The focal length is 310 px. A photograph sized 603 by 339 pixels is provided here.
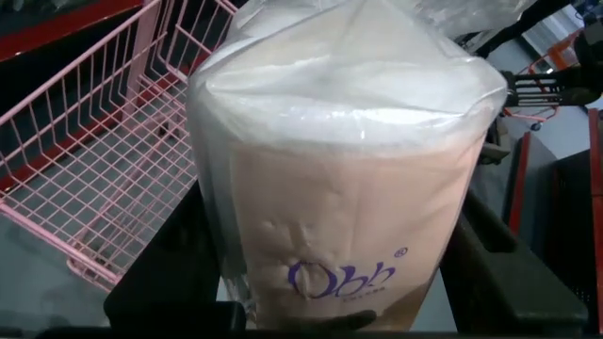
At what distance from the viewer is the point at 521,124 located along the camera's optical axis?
2.41 metres

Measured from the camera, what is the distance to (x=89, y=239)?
947 millimetres

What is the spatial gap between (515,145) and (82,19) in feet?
8.51

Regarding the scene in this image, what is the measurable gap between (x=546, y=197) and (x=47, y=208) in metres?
2.56

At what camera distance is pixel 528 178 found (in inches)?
76.54

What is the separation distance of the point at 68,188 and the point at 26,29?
0.54m

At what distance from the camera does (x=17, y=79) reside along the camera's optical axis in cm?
68.4

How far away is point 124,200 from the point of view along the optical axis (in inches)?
41.26

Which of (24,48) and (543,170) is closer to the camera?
(24,48)

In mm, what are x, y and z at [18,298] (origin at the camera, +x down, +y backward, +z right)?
(340, -818, -742)

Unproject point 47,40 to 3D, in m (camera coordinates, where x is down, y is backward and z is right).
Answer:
(-0.280, -0.668, -0.545)

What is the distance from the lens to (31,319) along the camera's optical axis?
809mm

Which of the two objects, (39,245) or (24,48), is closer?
(24,48)

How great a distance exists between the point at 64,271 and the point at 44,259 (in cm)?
6.5

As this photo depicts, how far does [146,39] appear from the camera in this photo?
1.893 ft

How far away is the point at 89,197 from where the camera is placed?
102.9 centimetres

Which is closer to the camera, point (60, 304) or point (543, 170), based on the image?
point (60, 304)
